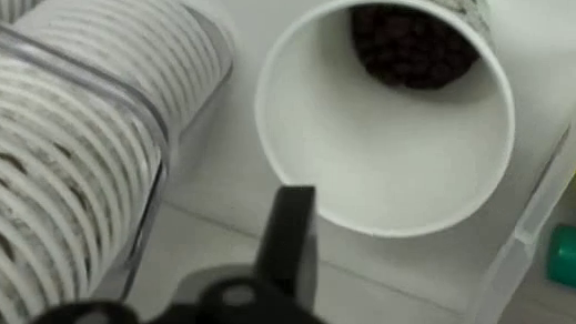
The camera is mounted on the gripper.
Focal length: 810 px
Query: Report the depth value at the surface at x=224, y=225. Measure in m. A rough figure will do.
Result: 0.45 m
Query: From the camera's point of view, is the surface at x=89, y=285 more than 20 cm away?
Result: Yes
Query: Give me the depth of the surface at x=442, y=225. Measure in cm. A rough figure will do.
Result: 28 cm
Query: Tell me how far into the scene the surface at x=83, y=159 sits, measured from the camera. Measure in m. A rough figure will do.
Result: 0.28 m
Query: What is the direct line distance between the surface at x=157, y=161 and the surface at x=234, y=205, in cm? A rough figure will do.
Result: 13 cm
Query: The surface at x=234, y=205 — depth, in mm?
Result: 439 mm
